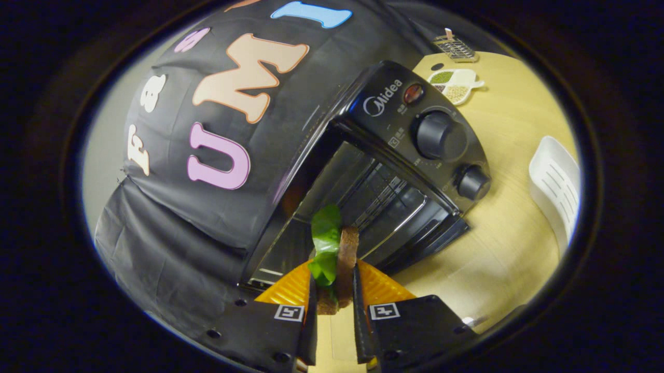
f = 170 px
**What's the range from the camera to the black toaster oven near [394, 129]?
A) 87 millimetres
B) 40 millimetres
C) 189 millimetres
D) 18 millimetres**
A) 87 millimetres

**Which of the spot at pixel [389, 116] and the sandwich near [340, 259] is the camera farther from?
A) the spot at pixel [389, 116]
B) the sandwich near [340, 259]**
B) the sandwich near [340, 259]

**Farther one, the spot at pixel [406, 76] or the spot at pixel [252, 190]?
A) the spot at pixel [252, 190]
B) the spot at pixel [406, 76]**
A) the spot at pixel [252, 190]

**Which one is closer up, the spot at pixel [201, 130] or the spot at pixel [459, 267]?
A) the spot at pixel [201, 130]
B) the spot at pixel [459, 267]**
B) the spot at pixel [459, 267]

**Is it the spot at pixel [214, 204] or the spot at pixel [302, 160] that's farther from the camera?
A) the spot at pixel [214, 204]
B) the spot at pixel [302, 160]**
A) the spot at pixel [214, 204]

